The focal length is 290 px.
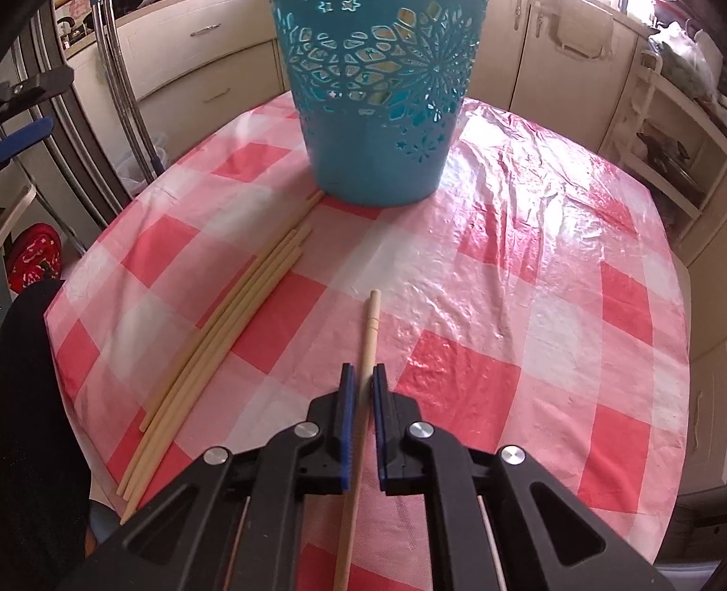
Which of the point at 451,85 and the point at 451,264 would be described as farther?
the point at 451,264

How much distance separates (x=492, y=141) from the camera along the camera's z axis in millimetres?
242

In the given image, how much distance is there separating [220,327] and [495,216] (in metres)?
0.187

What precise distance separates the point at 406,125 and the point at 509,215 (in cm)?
10.2

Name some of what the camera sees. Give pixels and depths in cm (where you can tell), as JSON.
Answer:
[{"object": "single wooden chopstick", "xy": [371, 327], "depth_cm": 14.0}, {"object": "white shelf cart", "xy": [674, 142]}]

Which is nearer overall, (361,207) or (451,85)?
(451,85)

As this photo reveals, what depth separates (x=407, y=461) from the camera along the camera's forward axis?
0.223 feet

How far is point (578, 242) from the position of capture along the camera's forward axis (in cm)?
17.2

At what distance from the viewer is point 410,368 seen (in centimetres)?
13.0

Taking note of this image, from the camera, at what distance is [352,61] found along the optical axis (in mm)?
101

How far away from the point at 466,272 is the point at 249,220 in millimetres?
144

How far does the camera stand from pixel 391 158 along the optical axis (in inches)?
6.01

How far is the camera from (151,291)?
154mm

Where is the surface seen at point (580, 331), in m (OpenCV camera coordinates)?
(0.126, 0.020, 0.135)

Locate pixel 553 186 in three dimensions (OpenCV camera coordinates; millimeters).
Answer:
(169, -98, 207)

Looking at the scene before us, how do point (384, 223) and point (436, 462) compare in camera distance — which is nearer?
point (436, 462)

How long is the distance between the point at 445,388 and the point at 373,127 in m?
0.133

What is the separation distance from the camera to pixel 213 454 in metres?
0.062
